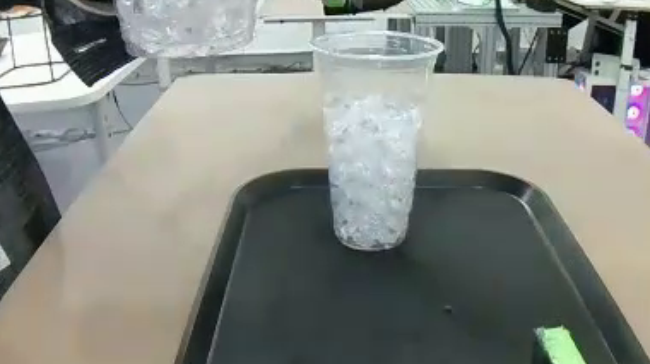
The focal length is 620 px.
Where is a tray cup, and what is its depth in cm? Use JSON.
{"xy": [375, 147], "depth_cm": 41.3}
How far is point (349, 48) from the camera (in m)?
0.441
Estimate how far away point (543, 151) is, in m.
0.632
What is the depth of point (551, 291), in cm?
40.8
